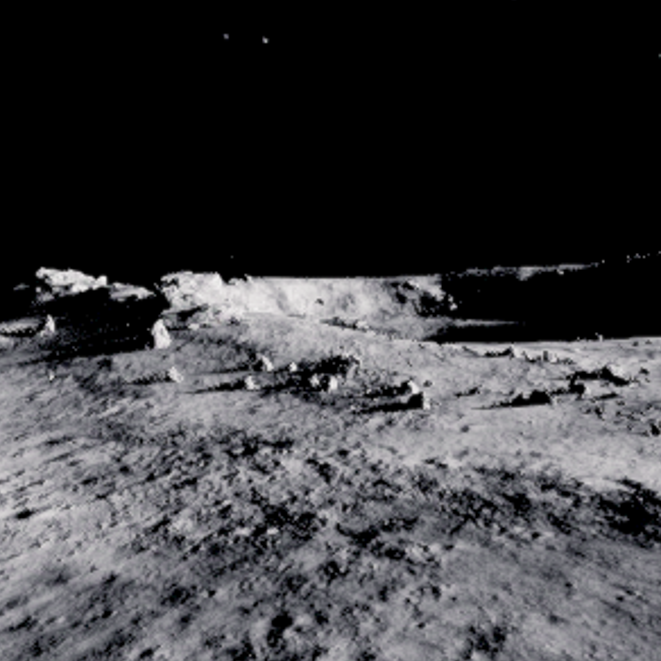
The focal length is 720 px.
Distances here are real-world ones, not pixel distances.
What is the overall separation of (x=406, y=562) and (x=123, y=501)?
522 inches

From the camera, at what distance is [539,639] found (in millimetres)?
10596

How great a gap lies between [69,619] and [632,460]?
20.5 meters

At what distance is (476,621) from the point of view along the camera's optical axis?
1165 cm

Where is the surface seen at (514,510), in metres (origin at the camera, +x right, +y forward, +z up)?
(5.03, 20.31, -5.06)

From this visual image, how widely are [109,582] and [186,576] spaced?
5.82 feet

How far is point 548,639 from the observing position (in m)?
10.6

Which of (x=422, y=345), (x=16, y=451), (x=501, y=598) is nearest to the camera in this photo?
(x=501, y=598)

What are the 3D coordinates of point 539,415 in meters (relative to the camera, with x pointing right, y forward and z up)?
(11.19, 39.87, -4.76)

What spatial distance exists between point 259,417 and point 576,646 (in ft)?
120

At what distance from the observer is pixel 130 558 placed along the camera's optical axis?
18.4m

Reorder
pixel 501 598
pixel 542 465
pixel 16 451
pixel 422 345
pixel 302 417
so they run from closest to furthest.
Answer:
1. pixel 501 598
2. pixel 542 465
3. pixel 16 451
4. pixel 302 417
5. pixel 422 345

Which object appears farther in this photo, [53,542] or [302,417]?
[302,417]

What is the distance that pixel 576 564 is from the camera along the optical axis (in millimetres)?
14537

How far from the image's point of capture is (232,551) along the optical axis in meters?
18.3

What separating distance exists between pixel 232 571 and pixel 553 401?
104 feet

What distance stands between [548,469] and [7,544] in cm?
1812

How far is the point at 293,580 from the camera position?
15.1 m

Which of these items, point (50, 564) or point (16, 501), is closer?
point (50, 564)

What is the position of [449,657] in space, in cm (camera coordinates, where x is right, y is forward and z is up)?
(163, 1019, -461)

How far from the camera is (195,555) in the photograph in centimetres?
1812

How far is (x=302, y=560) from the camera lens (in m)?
16.8

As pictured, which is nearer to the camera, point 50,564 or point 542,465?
point 50,564
